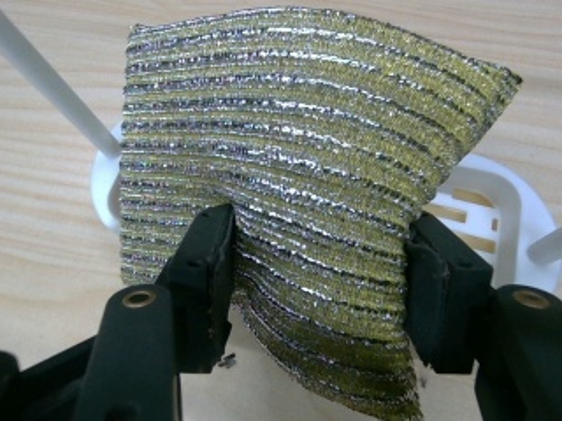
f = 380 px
Let me know the depth of the spot at pixel (450, 258). Measure in centimeters. Format: JSON
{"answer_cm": 7.5}
Let me know whether the spot at pixel (273, 90) is farther from the camera than 3.6 centimeters. Format: JSON
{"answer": true}
From the camera's point of view, is the spot at pixel (253, 392) or the spot at pixel (53, 202) farther away? Format: JSON
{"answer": "spot at pixel (53, 202)"}
Tell me if the spot at pixel (155, 160) is nearer to the camera than 9 centimeters. Format: JSON
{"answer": false}
I want to know how far the spot at pixel (346, 162) is from the camera. Measure in centimeters. Format: JSON
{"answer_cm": 8.6}
From the camera, how far is the spot at pixel (359, 204), in centimeters? Format: JSON
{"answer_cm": 8.6}
